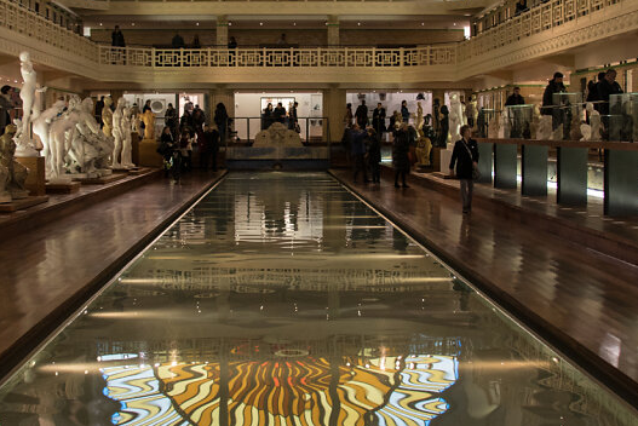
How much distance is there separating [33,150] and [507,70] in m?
17.1

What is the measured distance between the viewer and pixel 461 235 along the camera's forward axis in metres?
10.0

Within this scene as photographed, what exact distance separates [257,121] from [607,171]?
1015 inches

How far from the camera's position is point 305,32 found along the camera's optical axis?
38.8 m

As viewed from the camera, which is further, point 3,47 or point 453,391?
point 3,47

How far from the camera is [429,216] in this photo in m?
12.2

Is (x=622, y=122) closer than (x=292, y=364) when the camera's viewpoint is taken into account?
No

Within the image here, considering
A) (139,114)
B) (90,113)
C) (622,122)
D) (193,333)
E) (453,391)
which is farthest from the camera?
(139,114)

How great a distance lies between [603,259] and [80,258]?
5.29 meters

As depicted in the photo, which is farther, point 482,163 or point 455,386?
point 482,163

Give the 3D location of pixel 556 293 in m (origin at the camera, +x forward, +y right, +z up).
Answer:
(6.39, 1.87, -0.63)

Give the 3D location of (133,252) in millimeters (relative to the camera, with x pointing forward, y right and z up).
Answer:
(8795, -2056, -430)

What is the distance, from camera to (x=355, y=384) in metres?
4.38

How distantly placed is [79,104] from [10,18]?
198 inches

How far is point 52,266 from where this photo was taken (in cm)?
752

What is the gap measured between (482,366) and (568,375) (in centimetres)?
48

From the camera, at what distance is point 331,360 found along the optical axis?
484 cm

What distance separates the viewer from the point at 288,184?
20202 millimetres

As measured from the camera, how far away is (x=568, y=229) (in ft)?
31.5

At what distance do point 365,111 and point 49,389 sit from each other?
81.1 ft

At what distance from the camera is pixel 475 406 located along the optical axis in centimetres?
406

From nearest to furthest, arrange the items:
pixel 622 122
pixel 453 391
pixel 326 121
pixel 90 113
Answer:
1. pixel 453 391
2. pixel 622 122
3. pixel 90 113
4. pixel 326 121

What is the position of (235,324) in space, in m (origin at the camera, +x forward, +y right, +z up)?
(5.70, -0.60, -0.79)
